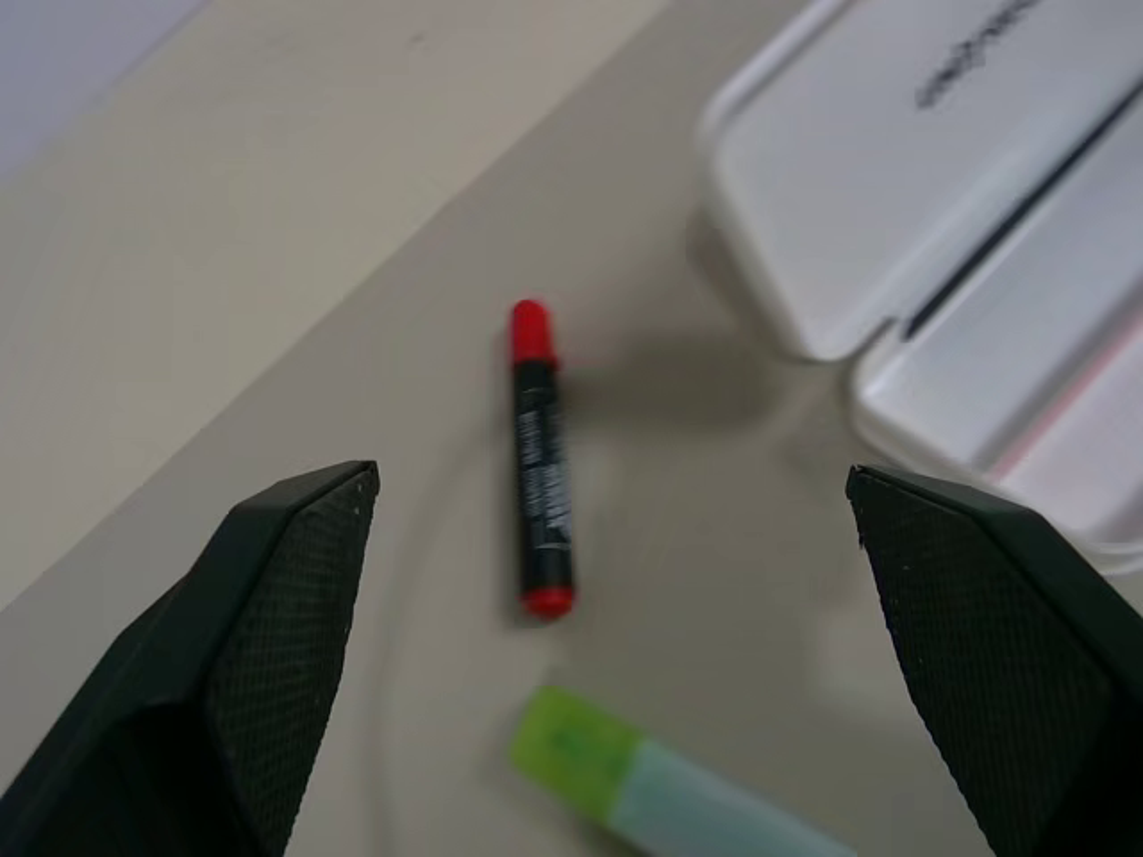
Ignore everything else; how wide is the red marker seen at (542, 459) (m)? My estimate is 0.018 metres.
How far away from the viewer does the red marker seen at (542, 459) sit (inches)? Roughly 9.8 inches from the viewpoint.
